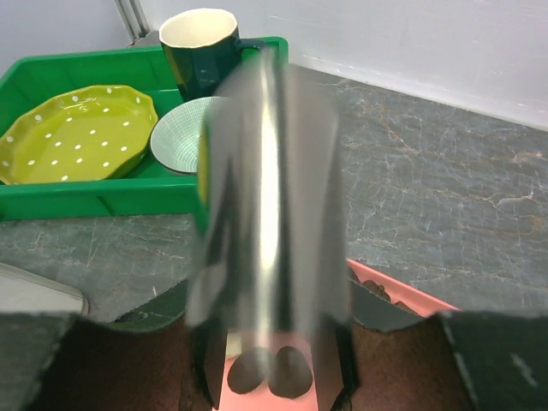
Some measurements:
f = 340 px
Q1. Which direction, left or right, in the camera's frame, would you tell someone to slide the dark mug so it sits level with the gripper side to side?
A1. right

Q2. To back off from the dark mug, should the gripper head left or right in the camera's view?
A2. right

